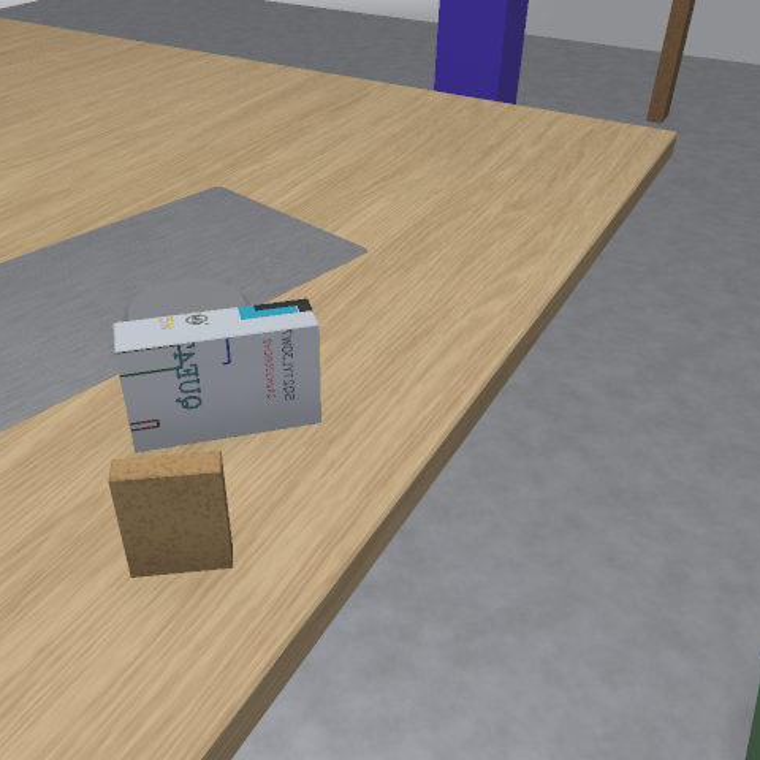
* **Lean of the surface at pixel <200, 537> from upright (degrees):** 0
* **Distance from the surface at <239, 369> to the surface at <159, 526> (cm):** 11.1
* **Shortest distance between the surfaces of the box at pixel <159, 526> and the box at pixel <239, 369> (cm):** 8.0
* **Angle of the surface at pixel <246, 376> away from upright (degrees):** 0
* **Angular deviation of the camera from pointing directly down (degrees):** 54
